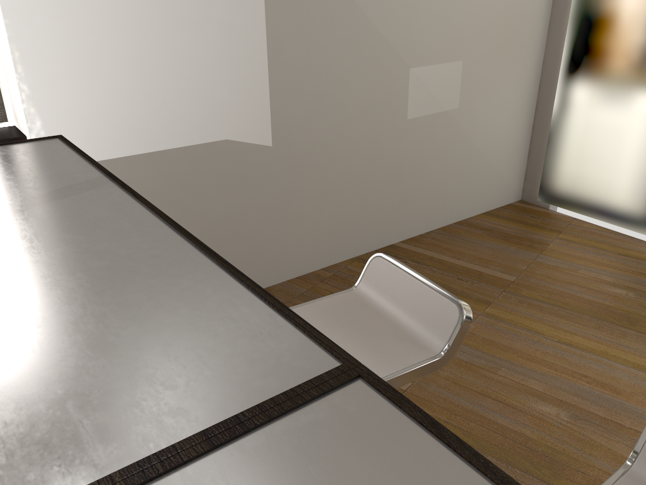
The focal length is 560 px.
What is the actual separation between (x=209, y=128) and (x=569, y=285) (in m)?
2.18

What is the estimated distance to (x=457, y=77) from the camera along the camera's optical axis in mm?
3547

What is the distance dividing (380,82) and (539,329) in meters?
1.59

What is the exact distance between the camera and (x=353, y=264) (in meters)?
3.45

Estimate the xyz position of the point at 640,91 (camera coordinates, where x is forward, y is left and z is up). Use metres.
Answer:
(3.54, -2.01, 0.95)

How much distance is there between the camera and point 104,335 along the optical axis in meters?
0.77

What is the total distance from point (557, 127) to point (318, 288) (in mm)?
2220

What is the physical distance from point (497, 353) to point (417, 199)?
137 cm

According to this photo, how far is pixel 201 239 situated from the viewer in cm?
282

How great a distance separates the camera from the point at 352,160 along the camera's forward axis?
10.7 feet

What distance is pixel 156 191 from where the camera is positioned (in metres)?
2.58

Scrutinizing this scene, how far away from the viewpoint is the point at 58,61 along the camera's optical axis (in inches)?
85.1

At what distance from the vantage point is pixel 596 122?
3811mm

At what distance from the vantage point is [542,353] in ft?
8.60

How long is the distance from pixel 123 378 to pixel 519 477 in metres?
1.71

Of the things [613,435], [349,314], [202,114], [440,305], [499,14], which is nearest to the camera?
[440,305]

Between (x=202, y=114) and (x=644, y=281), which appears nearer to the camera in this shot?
(x=202, y=114)

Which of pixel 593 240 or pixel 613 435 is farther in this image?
pixel 593 240

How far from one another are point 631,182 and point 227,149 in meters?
2.71

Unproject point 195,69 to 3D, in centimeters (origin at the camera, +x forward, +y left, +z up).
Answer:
(250, 57, 77)

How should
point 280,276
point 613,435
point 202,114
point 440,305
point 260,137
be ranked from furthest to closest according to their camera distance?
point 280,276, point 260,137, point 202,114, point 613,435, point 440,305

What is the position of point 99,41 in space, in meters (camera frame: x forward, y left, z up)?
(2.23, 0.89, 0.80)

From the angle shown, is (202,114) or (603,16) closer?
(202,114)
